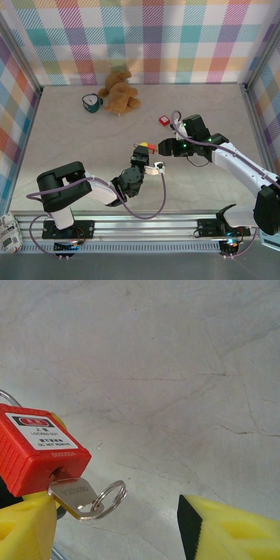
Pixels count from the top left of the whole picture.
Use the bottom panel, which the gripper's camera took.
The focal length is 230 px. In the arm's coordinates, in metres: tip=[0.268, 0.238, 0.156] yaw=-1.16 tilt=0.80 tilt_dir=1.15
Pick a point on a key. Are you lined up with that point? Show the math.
Key: at (72, 493)
Going straight down, the gripper lands at: (205, 470)
Gap right in the image: about -0.021 m
Gap up in the image: about 0.004 m
Image right, in the arm's axes = (cos(yaw), sin(yaw)) = (cos(-1.16), sin(-1.16)) = (0.399, -0.917)
Image up, in the arm's axes = (-sin(yaw), cos(yaw)) = (0.917, 0.399)
Move = gap right * image right + gap up * image up = -0.021 * (0.399, -0.917) + 0.004 * (0.917, 0.399) = (-0.005, 0.021) m
New position = tip + move = (0.268, 0.238) + (-0.005, 0.021) = (0.263, 0.259) m
Length of the move = sqrt((-0.005)^2 + 0.021^2) = 0.022 m
Lined up (within 0.02 m)? 0.022 >= 0.02, so no
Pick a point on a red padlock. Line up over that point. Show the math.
Red padlock: at (35, 451)
Going straight down, the gripper lands at: (205, 470)
Gap right in the image: about -0.026 m
Gap up in the image: about 0.022 m
Image right, in the arm's axes = (cos(yaw), sin(yaw)) = (cos(-1.16), sin(-1.16)) = (0.399, -0.917)
Image up, in the arm's axes = (-sin(yaw), cos(yaw)) = (0.917, 0.399)
Move = gap right * image right + gap up * image up = -0.026 * (0.399, -0.917) + 0.022 * (0.917, 0.399) = (0.010, 0.033) m
New position = tip + move = (0.268, 0.238) + (0.010, 0.033) = (0.278, 0.271) m
Length of the move = sqrt(0.010^2 + 0.033^2) = 0.034 m
Lined up to begin with (within 0.02 m)? 0.034 >= 0.02, so no
